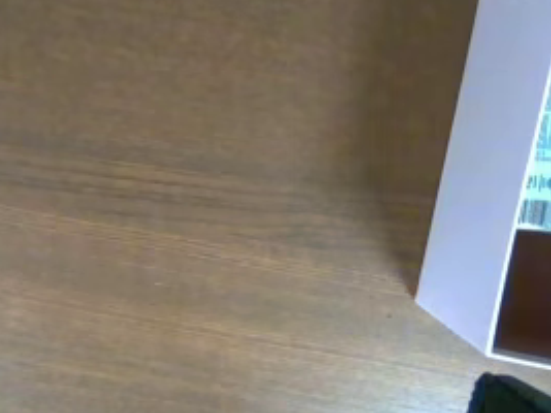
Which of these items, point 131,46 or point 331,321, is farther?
point 331,321

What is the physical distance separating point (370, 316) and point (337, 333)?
0.022 metres

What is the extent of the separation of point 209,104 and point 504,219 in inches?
6.67

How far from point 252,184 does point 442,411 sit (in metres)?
0.185

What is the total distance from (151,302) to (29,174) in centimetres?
10.7

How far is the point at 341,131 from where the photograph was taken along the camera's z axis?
0.410 meters

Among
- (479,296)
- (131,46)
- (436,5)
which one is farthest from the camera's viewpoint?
(436,5)

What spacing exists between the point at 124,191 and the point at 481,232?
0.643 ft

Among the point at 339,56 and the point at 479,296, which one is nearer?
the point at 479,296

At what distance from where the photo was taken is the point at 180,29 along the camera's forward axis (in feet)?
1.270

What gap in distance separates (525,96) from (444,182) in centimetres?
8.5

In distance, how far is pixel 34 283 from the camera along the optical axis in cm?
39.3

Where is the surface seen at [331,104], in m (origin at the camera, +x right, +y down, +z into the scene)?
(0.031, -0.061, 0.407)

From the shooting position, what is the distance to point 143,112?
1.279 ft

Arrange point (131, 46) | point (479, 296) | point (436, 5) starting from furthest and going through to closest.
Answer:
1. point (436, 5)
2. point (131, 46)
3. point (479, 296)

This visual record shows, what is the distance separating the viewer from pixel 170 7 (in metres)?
0.384

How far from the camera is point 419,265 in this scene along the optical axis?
1.406ft

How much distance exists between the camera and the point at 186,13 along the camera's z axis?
15.22 inches

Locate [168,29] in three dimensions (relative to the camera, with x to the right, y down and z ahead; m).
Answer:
(-0.063, -0.104, 0.386)

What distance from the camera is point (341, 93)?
0.407 meters

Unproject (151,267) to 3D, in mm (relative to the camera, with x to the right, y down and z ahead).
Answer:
(-76, 37, 403)

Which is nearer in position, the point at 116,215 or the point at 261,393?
the point at 116,215

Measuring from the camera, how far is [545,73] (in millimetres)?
327
